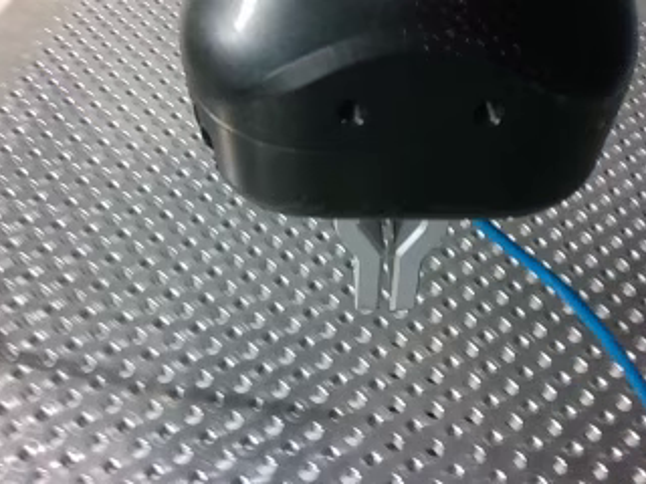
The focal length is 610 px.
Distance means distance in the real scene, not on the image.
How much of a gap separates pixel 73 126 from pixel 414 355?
29.4 centimetres

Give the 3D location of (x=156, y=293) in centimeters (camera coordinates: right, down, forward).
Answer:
(-9.5, 3.0, 35.3)

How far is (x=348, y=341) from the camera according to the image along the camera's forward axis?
0.34 m

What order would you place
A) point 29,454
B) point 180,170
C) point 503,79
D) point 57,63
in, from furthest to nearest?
point 57,63, point 180,170, point 29,454, point 503,79

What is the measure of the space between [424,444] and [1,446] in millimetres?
201

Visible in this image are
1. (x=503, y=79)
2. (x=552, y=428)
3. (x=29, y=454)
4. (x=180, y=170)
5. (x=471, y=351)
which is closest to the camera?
(x=503, y=79)

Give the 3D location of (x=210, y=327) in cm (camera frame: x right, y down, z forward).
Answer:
(-6.2, 4.7, 34.0)

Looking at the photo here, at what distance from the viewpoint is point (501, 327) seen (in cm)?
35.6

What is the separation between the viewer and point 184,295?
1.161 feet

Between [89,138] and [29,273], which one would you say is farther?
[89,138]

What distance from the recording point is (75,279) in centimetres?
35.6

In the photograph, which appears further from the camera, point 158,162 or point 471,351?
point 158,162

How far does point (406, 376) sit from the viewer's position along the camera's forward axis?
1.071 ft

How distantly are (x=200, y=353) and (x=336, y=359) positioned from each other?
0.07m

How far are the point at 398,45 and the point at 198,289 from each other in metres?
0.30

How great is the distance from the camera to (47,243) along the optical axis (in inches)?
14.72

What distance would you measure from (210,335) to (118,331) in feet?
0.16

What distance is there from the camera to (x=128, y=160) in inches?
16.88

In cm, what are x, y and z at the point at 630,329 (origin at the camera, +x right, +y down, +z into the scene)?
(18.1, 5.2, 35.6)

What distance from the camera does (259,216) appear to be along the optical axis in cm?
39.9

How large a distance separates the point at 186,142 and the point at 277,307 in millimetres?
159

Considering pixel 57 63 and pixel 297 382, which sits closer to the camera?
pixel 297 382

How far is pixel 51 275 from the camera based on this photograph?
358mm
